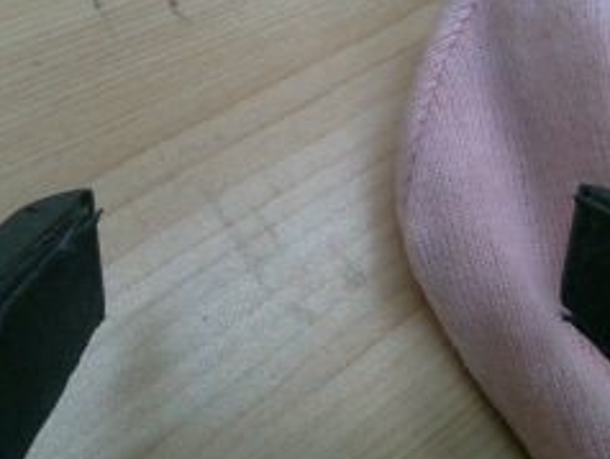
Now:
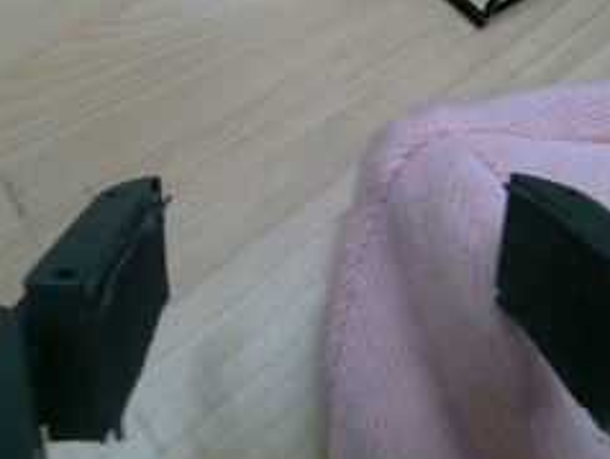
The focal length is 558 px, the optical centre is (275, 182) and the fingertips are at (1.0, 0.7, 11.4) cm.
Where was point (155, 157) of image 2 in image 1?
out of view
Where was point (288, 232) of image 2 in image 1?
[362, 52]
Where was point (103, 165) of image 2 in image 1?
out of view
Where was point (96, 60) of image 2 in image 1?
out of view
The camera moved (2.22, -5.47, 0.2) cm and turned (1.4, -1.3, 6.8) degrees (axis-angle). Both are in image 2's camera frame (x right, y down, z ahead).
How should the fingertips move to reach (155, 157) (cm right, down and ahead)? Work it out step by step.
Same point in image 1: out of view, so can't triangulate
Depth by eye: about 18.3 cm
Right of the camera = (x - centre x) * depth / focal length = (155 - 275) * 18.3 / 558 = -3.9 cm
Down from the camera = (y - centre y) * depth / focal length = (157 - 182) * 18.3 / 558 = -0.8 cm
From the fingertips = (right, down, depth) - fingertips = (-3.9, -0.8, 18.3) - (1.0, 0.7, 11.4) = (-4.9, -1.5, 6.9) cm
Would closing now pinch that exact spot? no
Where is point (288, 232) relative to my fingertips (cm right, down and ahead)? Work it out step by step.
Same point in image 1: (362, 52)
Lens distortion: small
Corrected for the turn = (362, 52) rotated by (-1.4, 1.3, -6.8) degrees = (359, 56)
Shift in y = 56 - 232 = -176 px
Pixels from centre = 56 - 182 = -126 px
Depth = (focal length * move down - pixels from centre * move ahead) / shift = (558 * (-5.47) - (-126) * 0.2) / (-176) = (-3052.26 - (-25.2)) / (-176) = -3027.06 / (-176) = 17.2 cm
Right of the camera = (x - centre x) * depth / focal length = (288 - 275) * 17.2 / 558 = 0.4 cm
Down from the camera = (y - centre y) * depth / focal length = (232 - 182) * 17.2 / 558 = 1.5 cm
From the fingertips = (right, down, depth) - fingertips = (0.4, 1.5, 17.2) - (1.0, 0.7, 11.4) = (-0.6, 0.8, 5.8) cm
Would closing now pinch that exact spot? no
